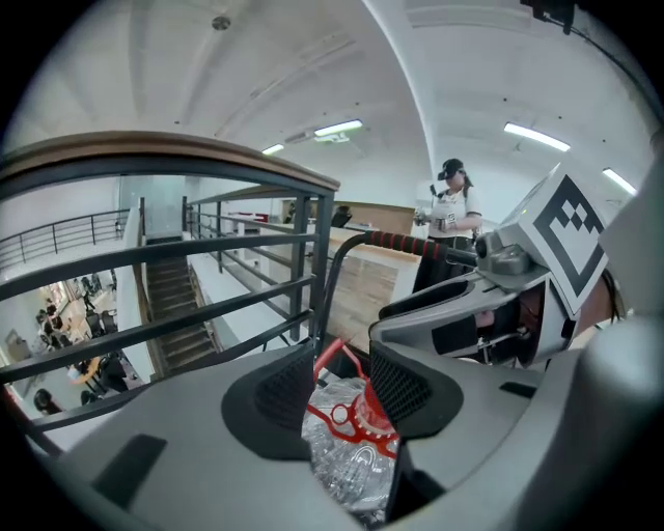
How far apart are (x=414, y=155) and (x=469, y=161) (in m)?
1.347

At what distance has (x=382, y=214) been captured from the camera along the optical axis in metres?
4.213

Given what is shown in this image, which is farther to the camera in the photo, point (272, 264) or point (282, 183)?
point (272, 264)

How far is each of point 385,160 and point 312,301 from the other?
4551mm

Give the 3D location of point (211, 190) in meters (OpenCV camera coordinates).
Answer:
(-4.675, -2.836, 4.659)

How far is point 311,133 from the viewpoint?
3.141 m

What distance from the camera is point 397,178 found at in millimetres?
3707

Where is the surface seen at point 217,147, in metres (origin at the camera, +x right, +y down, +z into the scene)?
(-0.255, -0.254, 0.243)

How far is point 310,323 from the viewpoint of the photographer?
75.0 cm

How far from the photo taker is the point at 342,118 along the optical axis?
9.758 feet

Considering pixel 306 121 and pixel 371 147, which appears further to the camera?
pixel 371 147

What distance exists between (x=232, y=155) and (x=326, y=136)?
404.8 centimetres

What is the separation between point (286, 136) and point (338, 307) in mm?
5348

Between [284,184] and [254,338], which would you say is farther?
[254,338]

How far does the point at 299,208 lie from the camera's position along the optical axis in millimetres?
693

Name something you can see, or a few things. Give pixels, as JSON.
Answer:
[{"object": "person", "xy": [448, 224]}, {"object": "red carry handle", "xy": [329, 353]}]

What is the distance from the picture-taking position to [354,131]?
10.637 feet

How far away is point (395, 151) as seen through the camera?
11.583 ft
